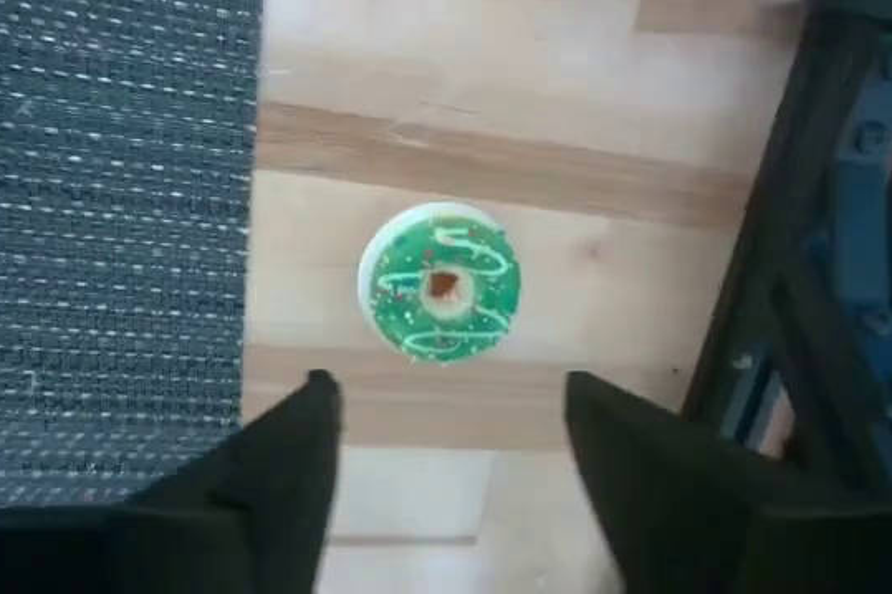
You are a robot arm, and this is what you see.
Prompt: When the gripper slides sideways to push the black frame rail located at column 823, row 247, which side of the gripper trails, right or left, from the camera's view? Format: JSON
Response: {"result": "left"}

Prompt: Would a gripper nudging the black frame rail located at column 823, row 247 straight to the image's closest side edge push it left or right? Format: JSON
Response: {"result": "right"}

